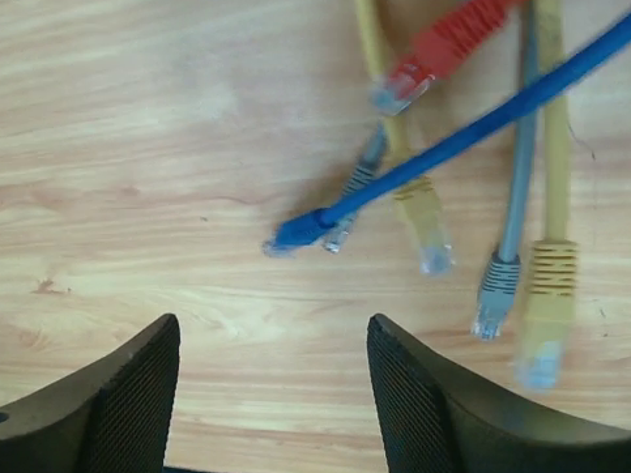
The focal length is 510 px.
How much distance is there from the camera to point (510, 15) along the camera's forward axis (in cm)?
16.2

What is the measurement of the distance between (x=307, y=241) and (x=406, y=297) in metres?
0.059

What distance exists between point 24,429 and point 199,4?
15.7 centimetres

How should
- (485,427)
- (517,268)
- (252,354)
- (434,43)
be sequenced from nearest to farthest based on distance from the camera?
(485,427), (434,43), (517,268), (252,354)

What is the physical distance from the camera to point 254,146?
20.9 centimetres

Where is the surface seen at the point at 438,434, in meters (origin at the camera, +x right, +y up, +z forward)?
(0.021, -0.034, 0.086)

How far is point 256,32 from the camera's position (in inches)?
7.14

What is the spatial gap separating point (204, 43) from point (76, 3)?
5.2cm

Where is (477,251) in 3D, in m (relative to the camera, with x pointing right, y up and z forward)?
(0.068, -0.007, 0.217)

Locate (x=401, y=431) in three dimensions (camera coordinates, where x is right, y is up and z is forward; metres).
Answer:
(0.019, -0.043, 0.110)

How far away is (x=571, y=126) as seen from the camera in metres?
0.181

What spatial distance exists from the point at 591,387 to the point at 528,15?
18.0 centimetres

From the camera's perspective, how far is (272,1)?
0.175 m

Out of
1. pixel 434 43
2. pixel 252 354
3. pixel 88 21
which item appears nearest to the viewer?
pixel 434 43

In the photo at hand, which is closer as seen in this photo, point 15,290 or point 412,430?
point 412,430

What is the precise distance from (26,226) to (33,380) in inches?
6.42

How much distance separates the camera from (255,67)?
18.9cm

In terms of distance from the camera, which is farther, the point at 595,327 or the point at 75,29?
the point at 595,327

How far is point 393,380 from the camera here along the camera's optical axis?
0.119 m

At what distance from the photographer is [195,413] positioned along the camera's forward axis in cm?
34.2

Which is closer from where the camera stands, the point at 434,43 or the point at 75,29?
the point at 434,43

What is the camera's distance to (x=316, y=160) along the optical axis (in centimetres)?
20.7

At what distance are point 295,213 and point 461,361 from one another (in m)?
0.115
